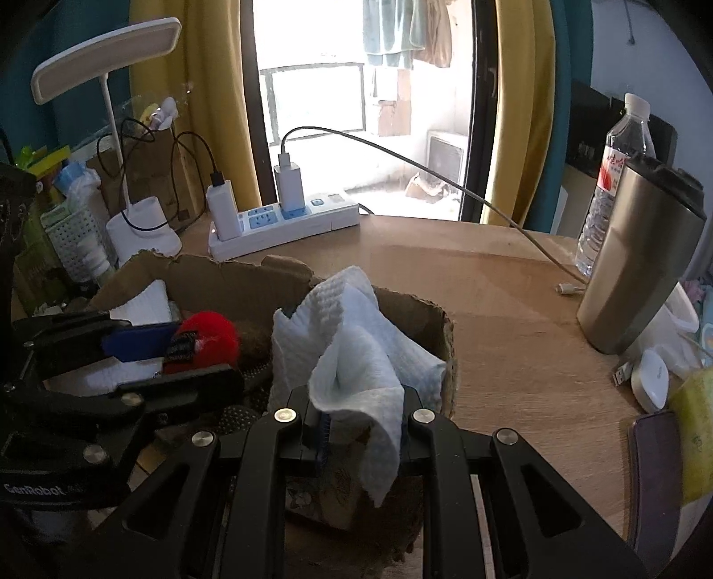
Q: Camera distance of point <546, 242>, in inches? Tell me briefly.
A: Point <546, 242> appears at a camera distance of 11.7 in.
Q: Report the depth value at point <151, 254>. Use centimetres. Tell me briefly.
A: Point <151, 254> is at a depth of 19.7 cm.
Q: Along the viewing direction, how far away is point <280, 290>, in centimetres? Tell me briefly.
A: Along the camera's viewing axis, point <280, 290> is 16.4 cm out.
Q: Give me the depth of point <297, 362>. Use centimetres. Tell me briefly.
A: From where the picture was taken, point <297, 362> is about 11.1 cm away.
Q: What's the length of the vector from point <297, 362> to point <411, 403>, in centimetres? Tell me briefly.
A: The Euclidean distance from point <297, 362> to point <411, 403> measures 5.1 cm.
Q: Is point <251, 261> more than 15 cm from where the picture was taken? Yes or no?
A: yes
